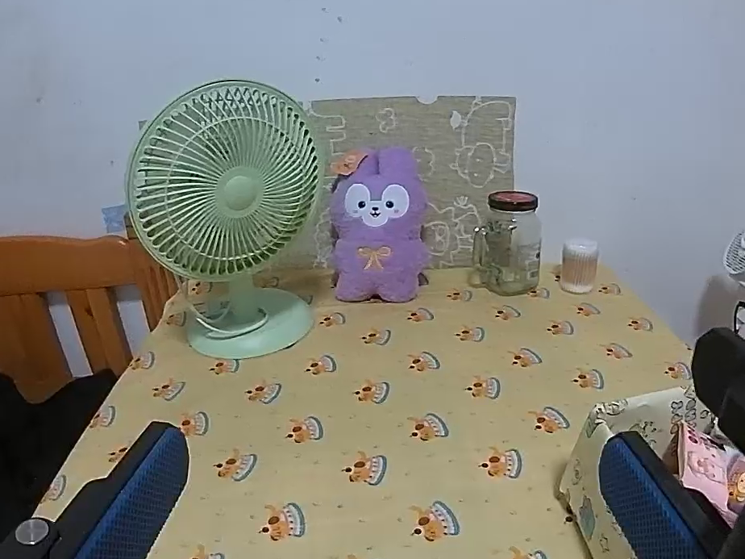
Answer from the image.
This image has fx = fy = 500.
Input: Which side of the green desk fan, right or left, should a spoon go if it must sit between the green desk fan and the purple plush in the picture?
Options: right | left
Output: right
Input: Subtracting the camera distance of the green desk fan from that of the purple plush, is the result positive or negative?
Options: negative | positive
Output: positive
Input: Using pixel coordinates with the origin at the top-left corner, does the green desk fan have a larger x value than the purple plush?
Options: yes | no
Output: no
